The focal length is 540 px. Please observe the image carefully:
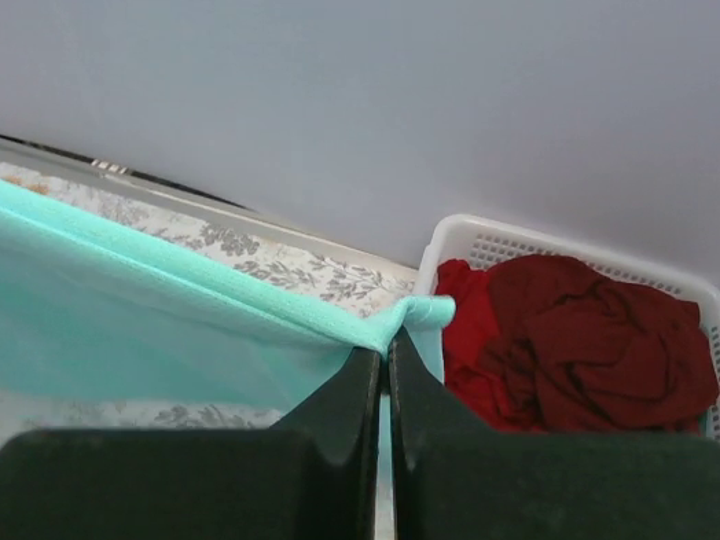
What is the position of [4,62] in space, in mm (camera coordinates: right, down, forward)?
(-440, -258, 688)

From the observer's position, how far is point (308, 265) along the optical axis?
2.293 ft

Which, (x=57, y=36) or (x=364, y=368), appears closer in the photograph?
(x=364, y=368)

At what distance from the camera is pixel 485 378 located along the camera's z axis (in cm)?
54.1

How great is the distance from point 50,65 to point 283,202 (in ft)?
1.057

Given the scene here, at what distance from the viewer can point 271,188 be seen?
711 mm

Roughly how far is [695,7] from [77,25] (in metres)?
0.614

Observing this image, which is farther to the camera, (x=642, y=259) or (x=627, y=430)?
(x=642, y=259)

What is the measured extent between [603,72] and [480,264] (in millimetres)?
259

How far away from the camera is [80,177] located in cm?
75.9

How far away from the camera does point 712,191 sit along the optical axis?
0.510 metres

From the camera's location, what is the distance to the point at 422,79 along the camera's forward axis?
0.520 metres

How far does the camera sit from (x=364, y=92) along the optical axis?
21.80 inches

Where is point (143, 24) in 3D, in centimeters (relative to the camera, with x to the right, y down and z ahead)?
(-22.9, -26.1, 57.9)

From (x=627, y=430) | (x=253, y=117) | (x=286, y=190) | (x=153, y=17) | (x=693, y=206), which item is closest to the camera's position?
(x=627, y=430)

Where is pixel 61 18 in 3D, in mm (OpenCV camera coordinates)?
(-330, -278, 608)

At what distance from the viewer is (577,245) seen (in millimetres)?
611

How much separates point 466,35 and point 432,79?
5.6 cm

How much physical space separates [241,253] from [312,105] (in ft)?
0.720

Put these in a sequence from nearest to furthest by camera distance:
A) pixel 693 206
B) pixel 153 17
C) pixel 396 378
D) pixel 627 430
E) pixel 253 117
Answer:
pixel 396 378 < pixel 627 430 < pixel 693 206 < pixel 153 17 < pixel 253 117

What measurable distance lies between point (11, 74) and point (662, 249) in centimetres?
82.1

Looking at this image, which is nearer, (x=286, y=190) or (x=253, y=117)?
(x=253, y=117)

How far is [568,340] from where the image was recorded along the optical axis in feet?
1.623
